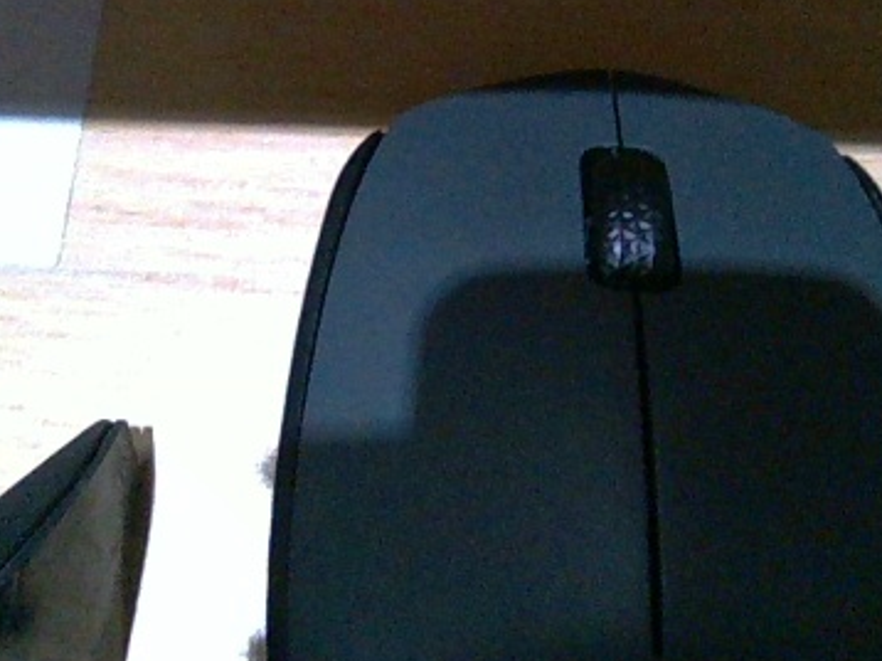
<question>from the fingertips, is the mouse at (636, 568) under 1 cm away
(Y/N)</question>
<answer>N</answer>
